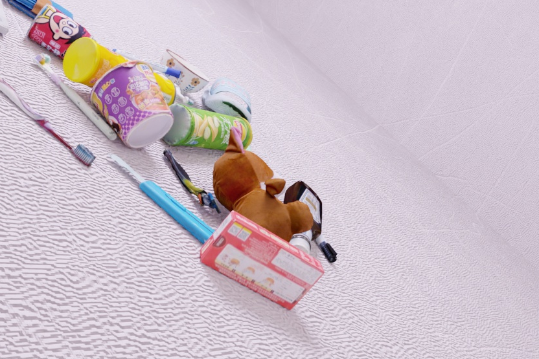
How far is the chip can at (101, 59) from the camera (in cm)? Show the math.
Opposite edges: (64, 55), (175, 88)
Real span across the line of sight ≈ 19.2 cm
Span in pixels = sqrt((175 - 64)^2 + (88 - 55)^2) = 116 px
Focal length ≈ 590 px
Depth = focal length * real span / span in pixels = 590 * 19.2 / 116 = 97.7 cm
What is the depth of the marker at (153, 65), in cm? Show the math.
Opposite edges: (110, 50), (181, 75)
Real span across the line of sight ≈ 14.9 cm
Span in pixels = sqrt((181 - 110)^2 + (75 - 50)^2) = 75 px
Depth = focal length * real span / span in pixels = 590 * 14.9 / 75 = 117.2 cm
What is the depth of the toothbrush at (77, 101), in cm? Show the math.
Opposite edges: (38, 55), (116, 139)
Real span across the line of sight ≈ 17.4 cm
Span in pixels = sqrt((116 - 38)^2 + (139 - 55)^2) = 115 px
Depth = focal length * real span / span in pixels = 590 * 17.4 / 115 = 89.3 cm
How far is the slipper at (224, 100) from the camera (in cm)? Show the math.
Opposite edges: (203, 90), (251, 103)
Real span across the line of sight ≈ 10.6 cm
Span in pixels = sqrt((251 - 203)^2 + (103 - 90)^2) = 50 px
Depth = focal length * real span / span in pixels = 590 * 10.6 / 50 = 125.1 cm
